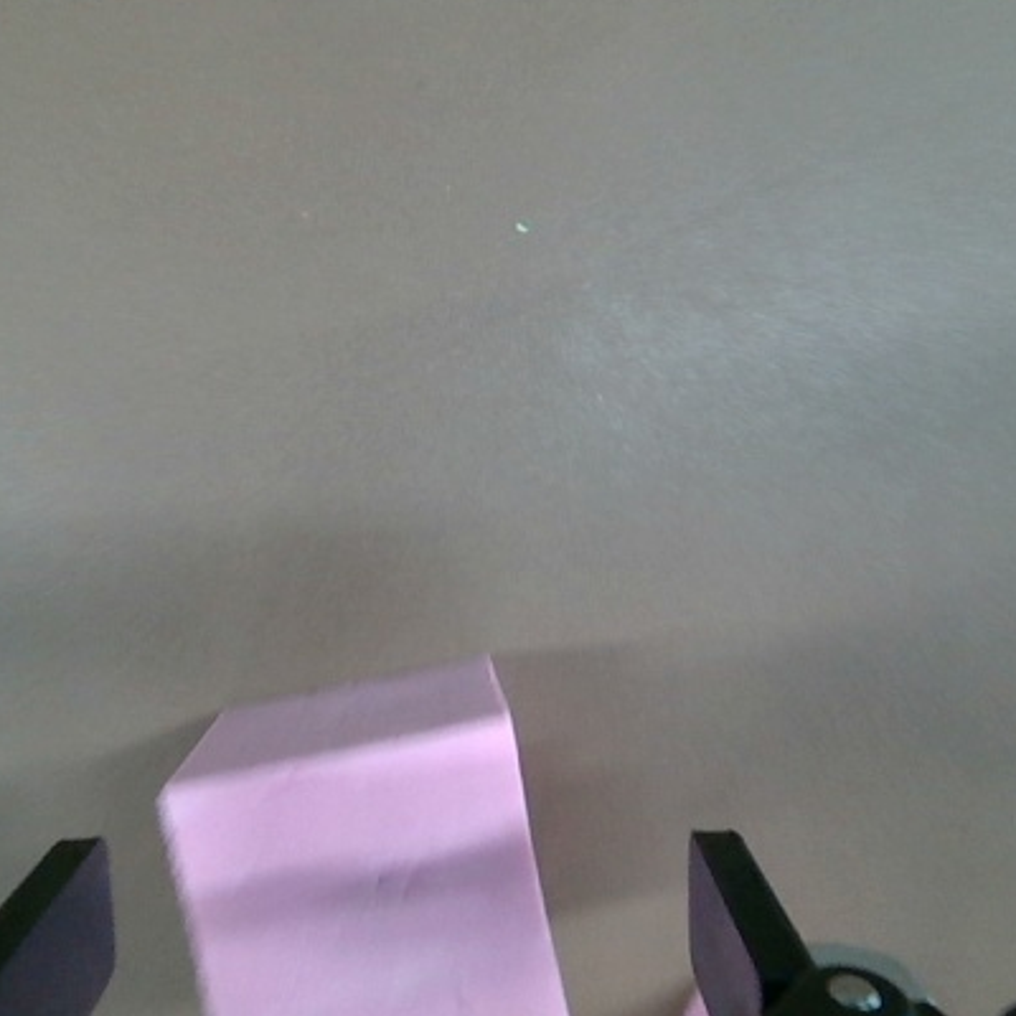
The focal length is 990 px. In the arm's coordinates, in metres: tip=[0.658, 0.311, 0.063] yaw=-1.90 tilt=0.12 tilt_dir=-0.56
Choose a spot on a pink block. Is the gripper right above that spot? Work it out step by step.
Pink block: at (372, 910)
Where the gripper would land: (402, 832)
Offset right in the picture ~ -0.006 m
Offset up in the picture ~ -0.015 m
Picture right, in the arm's axes = (cos(yaw), sin(yaw)) = (cos(-1.90), sin(-1.90)) = (-0.323, -0.946)
Picture up, in the arm's axes = (-sin(yaw), cos(yaw)) = (0.946, -0.323)
Move = offset right * picture right + offset up * picture up = -0.006 * (-0.323, -0.946) + (-0.015) * (0.946, -0.323) = (-0.012, 0.011) m
New position = tip + move = (0.658, 0.311) + (-0.012, 0.011) = (0.646, 0.322) m
Length of the move = sqrt((-0.012)**2 + 0.011**2) = 0.016 m
Lined up (within 0.02 m)? 0.016 < 0.02, so yes
